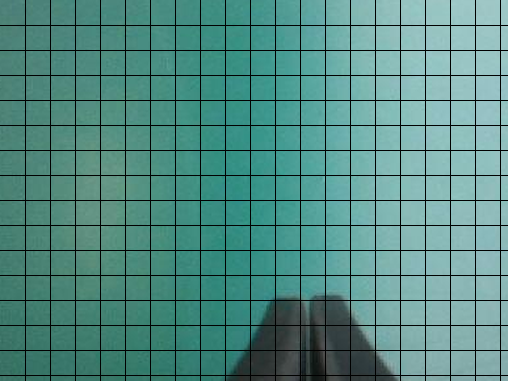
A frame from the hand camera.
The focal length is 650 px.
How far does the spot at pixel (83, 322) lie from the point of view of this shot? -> 0.351 m
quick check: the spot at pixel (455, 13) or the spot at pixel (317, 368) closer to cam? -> the spot at pixel (317, 368)
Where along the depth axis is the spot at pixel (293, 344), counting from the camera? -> 0.097 m
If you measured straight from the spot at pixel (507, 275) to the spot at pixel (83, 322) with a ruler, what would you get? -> 0.226 m
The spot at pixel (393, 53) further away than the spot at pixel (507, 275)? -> yes
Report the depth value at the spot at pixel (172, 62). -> 0.436 m
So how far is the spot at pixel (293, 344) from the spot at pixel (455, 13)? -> 0.392 m
